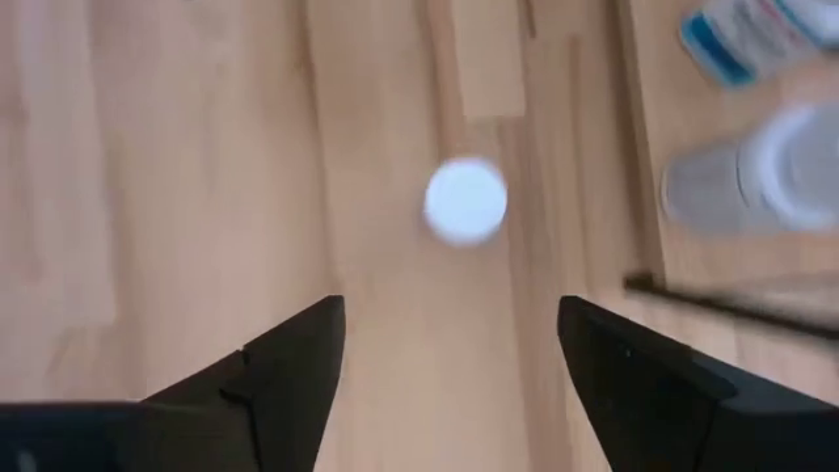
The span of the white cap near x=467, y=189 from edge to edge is 3.6 cm.
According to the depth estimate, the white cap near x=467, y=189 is 19.0 cm from the camera.
